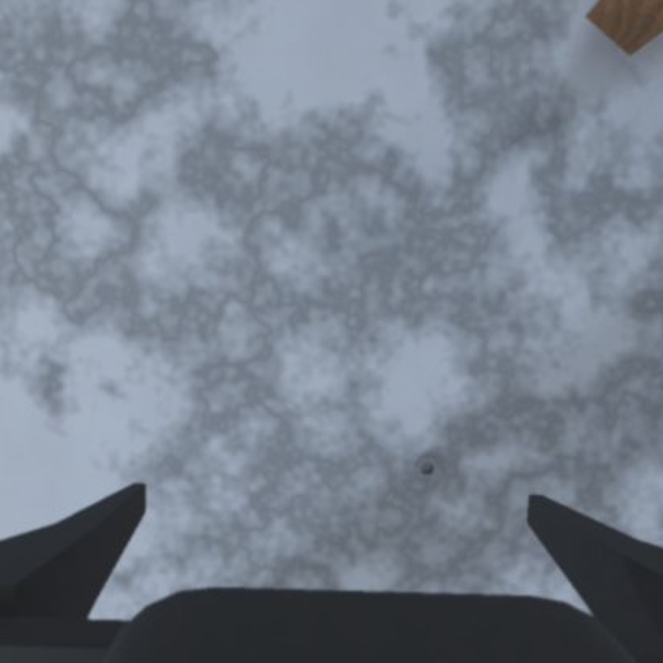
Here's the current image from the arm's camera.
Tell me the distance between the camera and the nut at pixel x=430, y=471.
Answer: 10.4 inches
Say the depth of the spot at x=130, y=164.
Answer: 9.8 inches
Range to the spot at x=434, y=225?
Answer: 10.2 inches
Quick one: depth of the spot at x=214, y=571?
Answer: 10.4 inches
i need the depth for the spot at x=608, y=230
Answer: 10.4 inches
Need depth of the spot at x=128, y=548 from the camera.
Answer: 10.3 inches
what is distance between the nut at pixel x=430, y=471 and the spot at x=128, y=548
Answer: 6.1 inches
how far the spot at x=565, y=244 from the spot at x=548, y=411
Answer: 3.2 inches
